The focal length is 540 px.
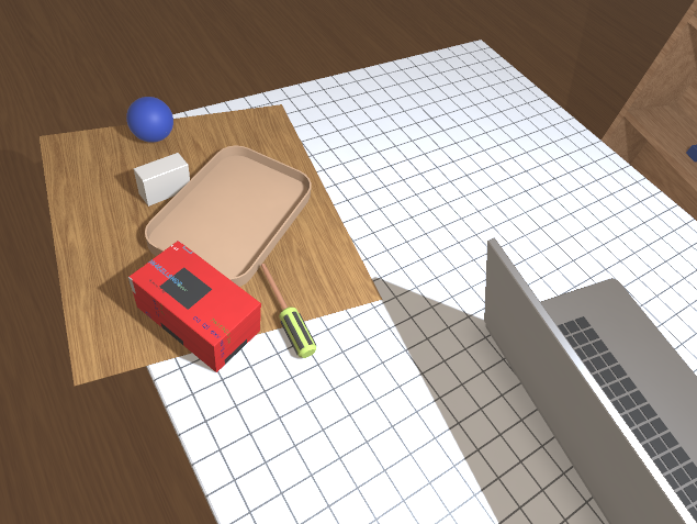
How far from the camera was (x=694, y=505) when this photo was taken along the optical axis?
0.604 m

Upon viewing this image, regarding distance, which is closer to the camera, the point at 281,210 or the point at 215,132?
the point at 281,210

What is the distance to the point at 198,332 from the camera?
0.581 meters

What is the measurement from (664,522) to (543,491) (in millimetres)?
179

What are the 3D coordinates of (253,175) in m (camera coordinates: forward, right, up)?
(0.821, -0.146, 0.132)

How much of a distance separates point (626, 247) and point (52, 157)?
0.883 m

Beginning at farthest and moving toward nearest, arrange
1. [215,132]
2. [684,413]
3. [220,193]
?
[215,132] → [220,193] → [684,413]

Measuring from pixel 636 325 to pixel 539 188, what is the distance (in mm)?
277

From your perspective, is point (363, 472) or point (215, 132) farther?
point (215, 132)

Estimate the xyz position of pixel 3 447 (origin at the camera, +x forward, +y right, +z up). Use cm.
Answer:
(120.8, -77.2, -41.5)

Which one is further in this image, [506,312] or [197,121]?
[197,121]

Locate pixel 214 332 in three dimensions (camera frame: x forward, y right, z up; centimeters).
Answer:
(58.4, -14.5, -7.6)

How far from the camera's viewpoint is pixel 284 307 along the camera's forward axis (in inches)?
26.55

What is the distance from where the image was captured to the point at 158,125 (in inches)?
31.25

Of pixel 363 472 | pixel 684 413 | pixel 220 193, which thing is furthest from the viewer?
pixel 220 193

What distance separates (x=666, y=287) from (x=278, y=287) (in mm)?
583

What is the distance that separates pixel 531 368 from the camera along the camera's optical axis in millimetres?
600

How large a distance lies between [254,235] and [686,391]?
605 millimetres

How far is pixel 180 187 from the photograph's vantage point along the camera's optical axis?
0.772 metres

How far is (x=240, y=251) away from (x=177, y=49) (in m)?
1.771

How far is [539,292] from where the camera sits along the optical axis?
772 mm

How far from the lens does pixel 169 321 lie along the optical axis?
2.018ft

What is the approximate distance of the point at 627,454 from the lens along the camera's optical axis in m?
0.441
